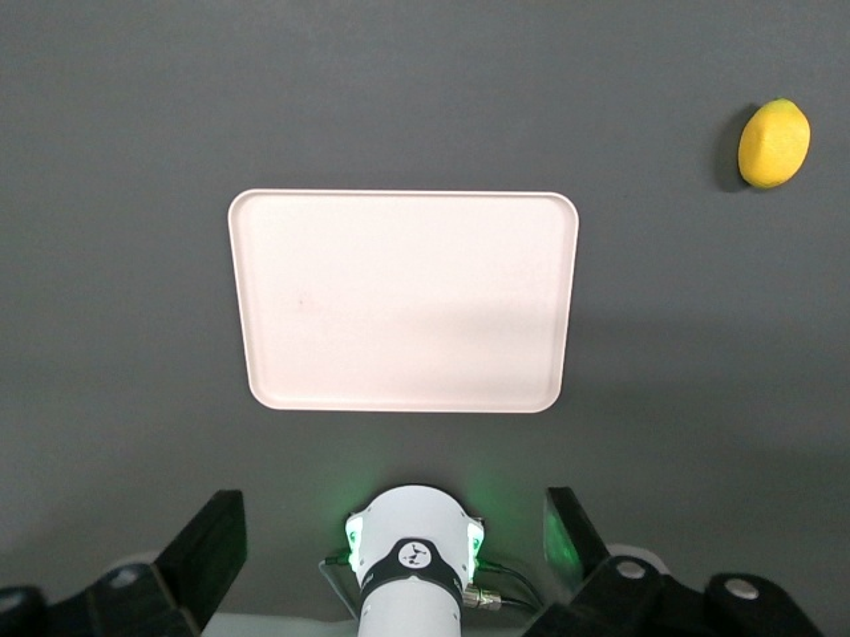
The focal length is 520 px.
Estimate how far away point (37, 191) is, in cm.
54.3
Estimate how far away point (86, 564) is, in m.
0.716
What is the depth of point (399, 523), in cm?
60.0
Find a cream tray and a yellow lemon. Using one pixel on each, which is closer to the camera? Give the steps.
Cream tray: pixel (405, 301), depth: about 58.3 cm
Yellow lemon: pixel (773, 143), depth: about 48.2 cm
Comparison: 48.2 < 58.3
Answer: yellow lemon
